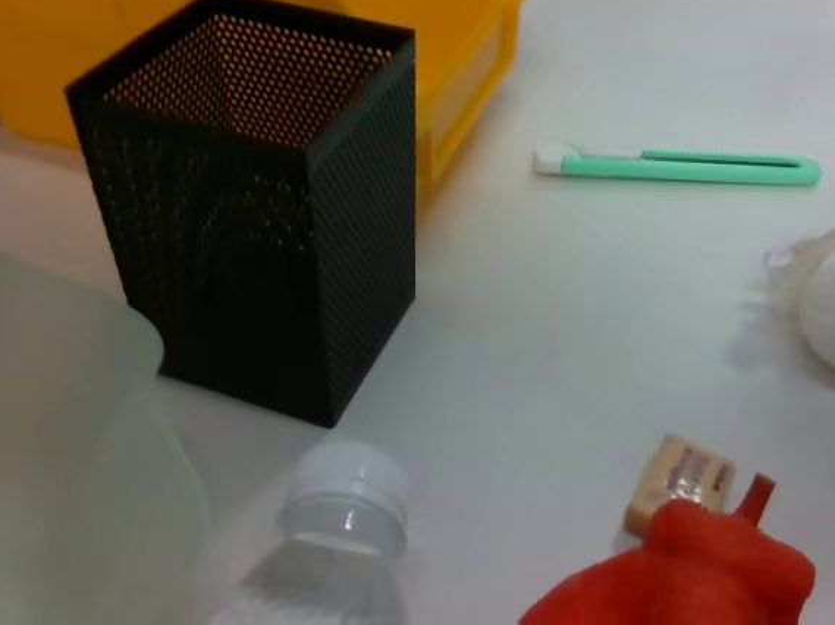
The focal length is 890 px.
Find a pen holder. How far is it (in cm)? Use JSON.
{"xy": [254, 198], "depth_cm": 23.5}
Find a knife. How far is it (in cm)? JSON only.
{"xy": [678, 166], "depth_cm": 39.7}
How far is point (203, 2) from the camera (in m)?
0.280
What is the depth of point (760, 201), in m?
0.394
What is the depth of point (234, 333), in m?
0.277
